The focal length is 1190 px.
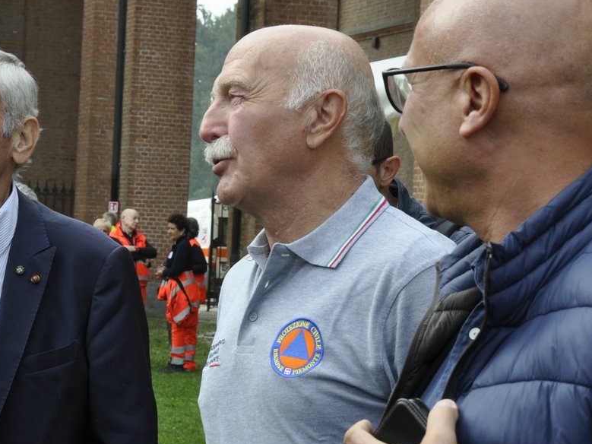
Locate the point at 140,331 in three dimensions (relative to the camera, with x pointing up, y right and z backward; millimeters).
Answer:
(-261, -368, -2798)

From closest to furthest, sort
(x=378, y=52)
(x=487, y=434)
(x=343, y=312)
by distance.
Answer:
(x=487, y=434), (x=343, y=312), (x=378, y=52)

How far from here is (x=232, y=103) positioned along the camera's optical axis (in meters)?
2.53

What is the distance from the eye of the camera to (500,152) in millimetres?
1581

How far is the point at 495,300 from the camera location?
1.49 metres

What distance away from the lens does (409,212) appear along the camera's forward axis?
13.4 feet

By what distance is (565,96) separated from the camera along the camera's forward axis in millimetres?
1546

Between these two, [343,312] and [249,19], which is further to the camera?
[249,19]

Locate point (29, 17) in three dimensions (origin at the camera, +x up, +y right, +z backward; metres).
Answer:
(4.86, -6.35, -28.08)

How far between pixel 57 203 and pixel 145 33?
7.16 meters

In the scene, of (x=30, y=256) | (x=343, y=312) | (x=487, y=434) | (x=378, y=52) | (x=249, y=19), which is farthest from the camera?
(x=378, y=52)

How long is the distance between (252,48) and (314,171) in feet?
0.97

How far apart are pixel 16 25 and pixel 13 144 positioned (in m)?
26.5

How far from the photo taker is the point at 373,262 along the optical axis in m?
2.32

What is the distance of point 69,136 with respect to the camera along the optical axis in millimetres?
28274

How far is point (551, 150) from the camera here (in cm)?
156

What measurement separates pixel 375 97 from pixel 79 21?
26.9 m

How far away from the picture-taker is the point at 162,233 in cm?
2181

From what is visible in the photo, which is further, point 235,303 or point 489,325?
point 235,303

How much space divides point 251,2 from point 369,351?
15.7 m

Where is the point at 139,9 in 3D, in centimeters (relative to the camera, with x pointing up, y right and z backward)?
(381, -281, -2125)

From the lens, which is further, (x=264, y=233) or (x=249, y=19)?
(x=249, y=19)

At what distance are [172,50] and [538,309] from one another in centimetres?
2054
